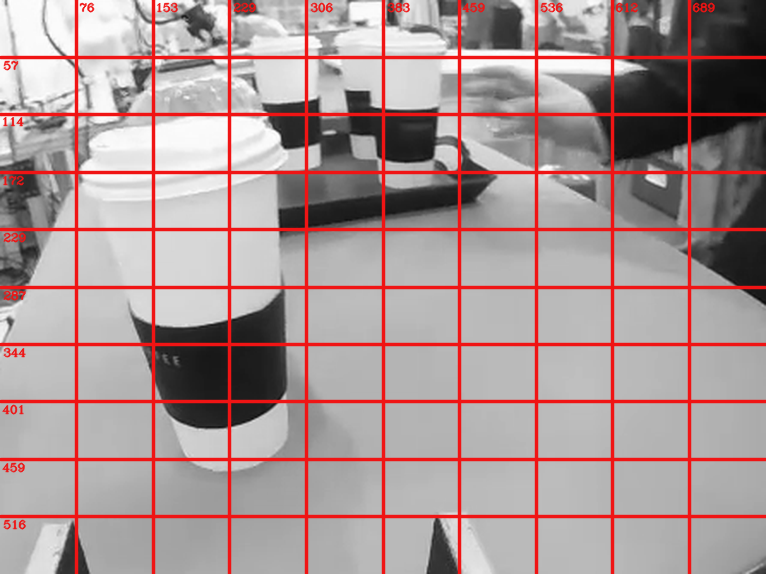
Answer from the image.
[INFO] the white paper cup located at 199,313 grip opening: 7.2 centimetres
